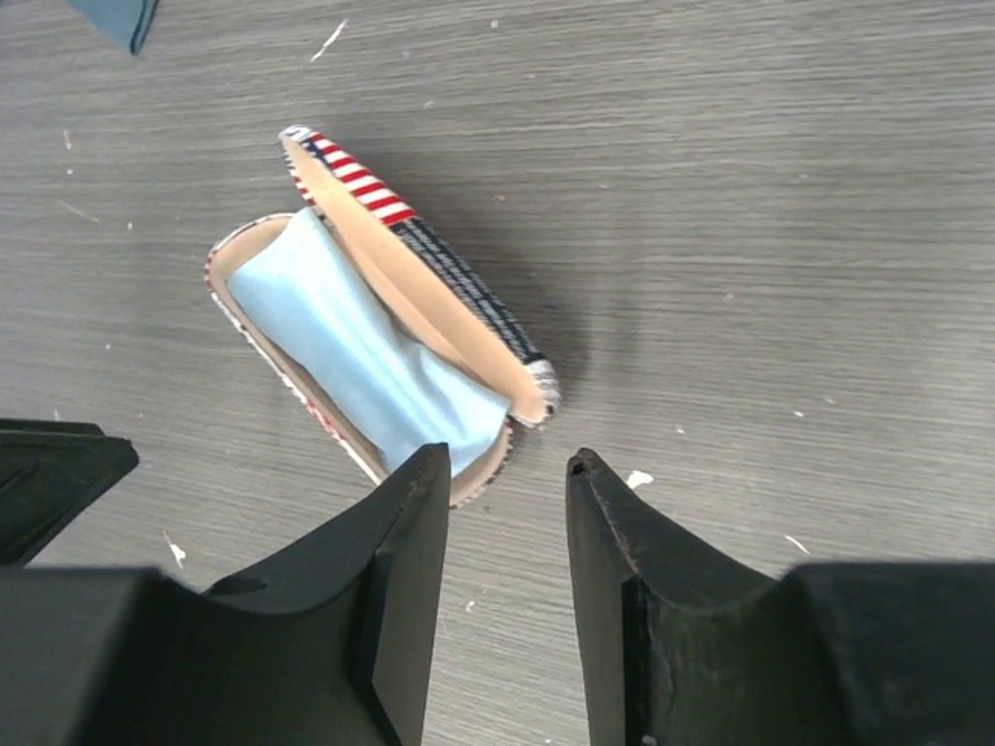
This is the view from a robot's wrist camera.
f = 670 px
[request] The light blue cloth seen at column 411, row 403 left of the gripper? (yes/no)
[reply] Yes
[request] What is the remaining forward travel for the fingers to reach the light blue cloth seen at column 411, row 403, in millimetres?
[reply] 96 mm
